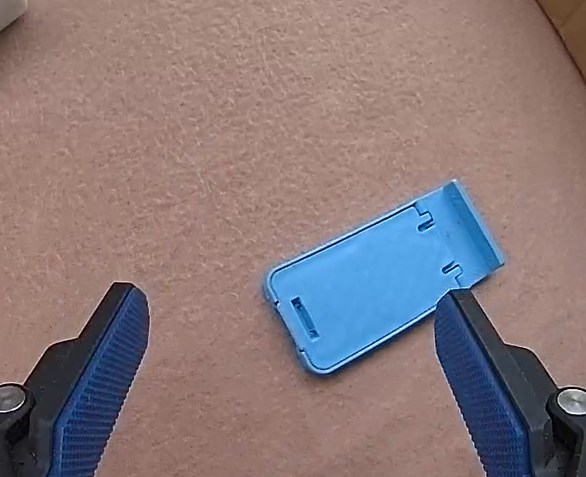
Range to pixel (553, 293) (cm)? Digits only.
19

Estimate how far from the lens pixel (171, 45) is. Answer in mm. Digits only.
175

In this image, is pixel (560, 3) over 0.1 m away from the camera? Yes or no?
Yes.

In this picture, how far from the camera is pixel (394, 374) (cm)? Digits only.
16

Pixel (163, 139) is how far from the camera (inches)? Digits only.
7

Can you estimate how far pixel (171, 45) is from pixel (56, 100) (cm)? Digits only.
5

